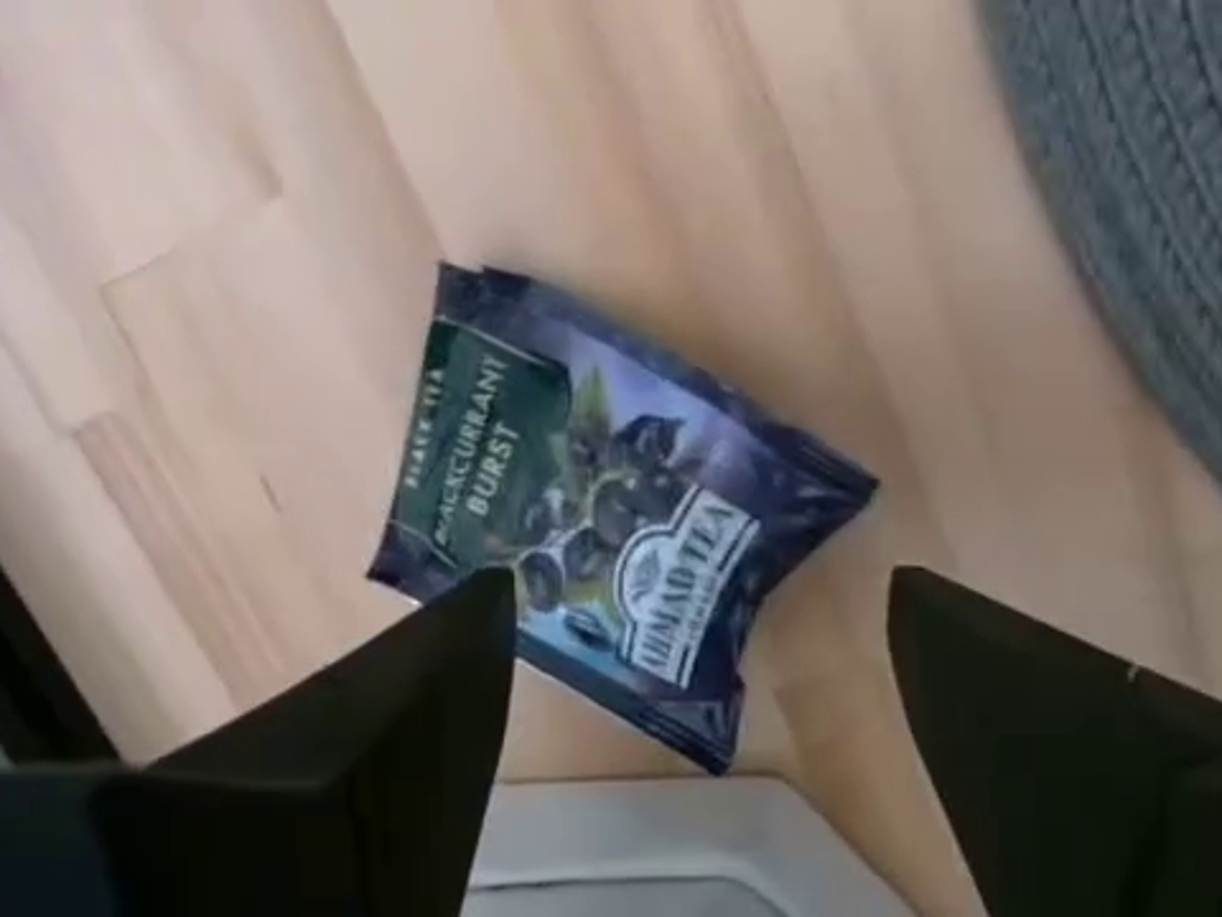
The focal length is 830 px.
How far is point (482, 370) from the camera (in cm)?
13.0
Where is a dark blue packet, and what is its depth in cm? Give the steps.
Location: (607, 541)
Endpoints: (415, 405), (762, 603)
Apparent size = sqrt((762 - 415)**2 + (603 - 405)**2) = 400 px
Real size ~ 6.5 cm
Depth = focal length * real size / apparent size = 830 * 6.5 / 400 = 13.5 cm
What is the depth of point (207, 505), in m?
0.16
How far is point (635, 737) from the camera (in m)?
0.16
